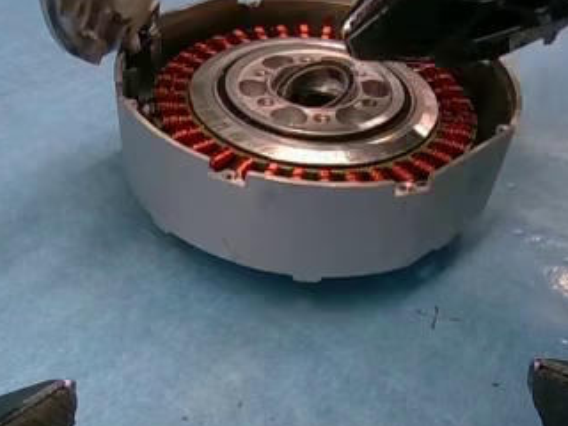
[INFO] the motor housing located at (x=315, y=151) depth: 14.6 cm
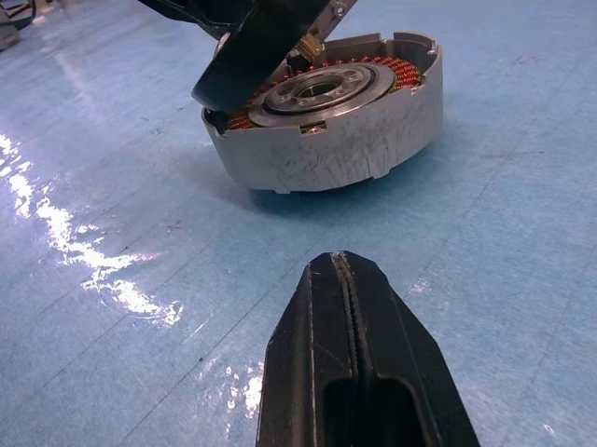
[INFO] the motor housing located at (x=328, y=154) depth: 12.6 cm
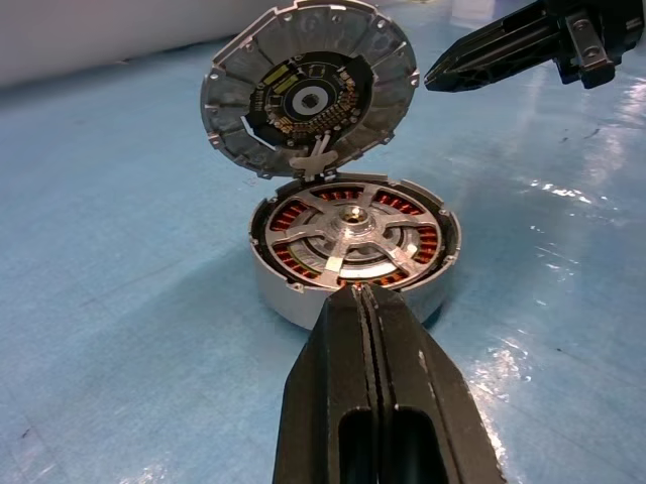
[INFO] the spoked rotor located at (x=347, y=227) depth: 17.4 cm
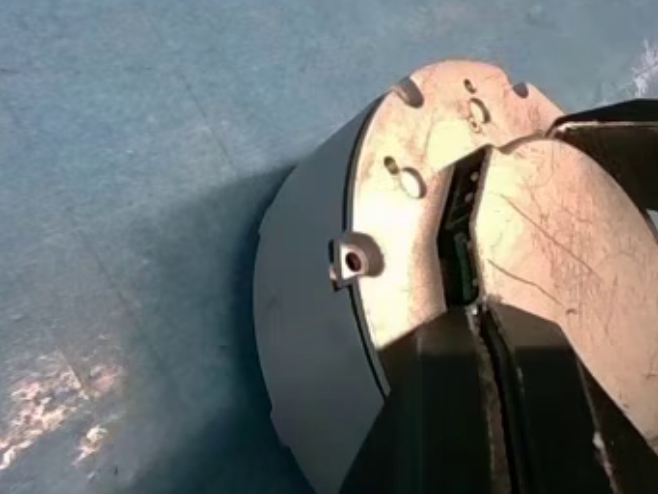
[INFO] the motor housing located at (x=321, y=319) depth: 10.4 cm
